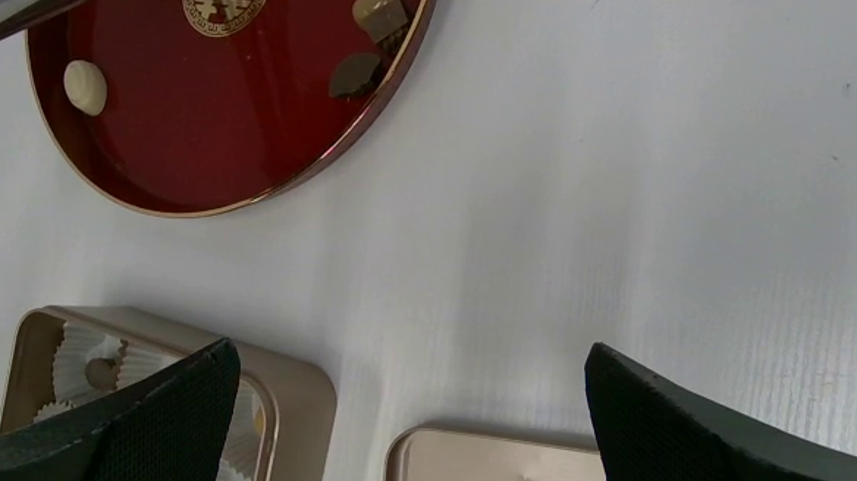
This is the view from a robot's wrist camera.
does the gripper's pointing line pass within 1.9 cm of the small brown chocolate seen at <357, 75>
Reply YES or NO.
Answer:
NO
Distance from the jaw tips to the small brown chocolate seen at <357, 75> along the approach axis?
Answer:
19.6 cm
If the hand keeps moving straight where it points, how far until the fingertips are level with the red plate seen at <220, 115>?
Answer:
22.0 cm
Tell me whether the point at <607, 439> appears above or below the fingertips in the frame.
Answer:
below
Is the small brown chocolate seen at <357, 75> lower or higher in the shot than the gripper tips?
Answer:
higher
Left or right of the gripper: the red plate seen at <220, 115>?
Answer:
left
